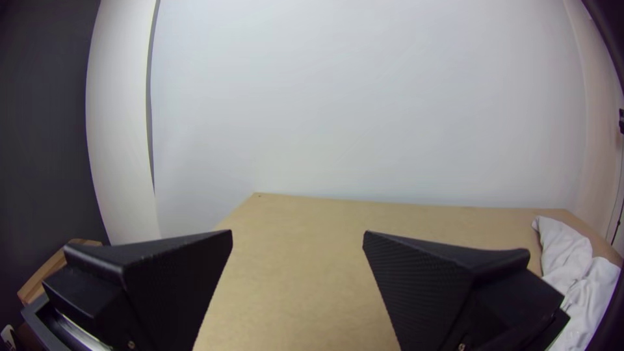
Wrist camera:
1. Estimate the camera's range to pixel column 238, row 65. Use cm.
It's about 52.6 centimeters away.
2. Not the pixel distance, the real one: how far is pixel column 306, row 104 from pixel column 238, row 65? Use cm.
Looks like 21.0 centimeters.
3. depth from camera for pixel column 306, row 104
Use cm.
It's 53.0 centimeters away.
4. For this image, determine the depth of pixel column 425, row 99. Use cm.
Somewhere near 47.7 centimeters.
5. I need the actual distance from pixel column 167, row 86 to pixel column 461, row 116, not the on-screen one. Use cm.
Somewhere around 85.6 centimeters.
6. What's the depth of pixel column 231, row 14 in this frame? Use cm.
The camera is 48.7 centimeters from pixel column 231, row 14.
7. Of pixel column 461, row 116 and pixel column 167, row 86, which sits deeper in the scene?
Pixel column 167, row 86 is more distant.
